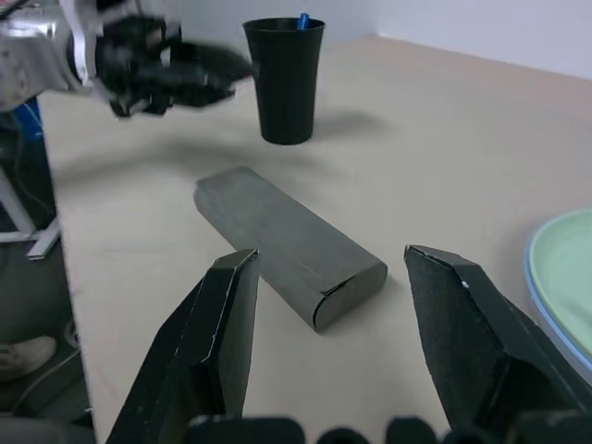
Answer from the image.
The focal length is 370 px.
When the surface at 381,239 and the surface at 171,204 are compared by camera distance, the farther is the surface at 171,204.
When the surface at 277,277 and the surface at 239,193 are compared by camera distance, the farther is the surface at 239,193.
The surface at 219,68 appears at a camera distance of 26 centimeters.
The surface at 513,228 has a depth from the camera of 27 centimeters.
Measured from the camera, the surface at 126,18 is 25 centimeters away.
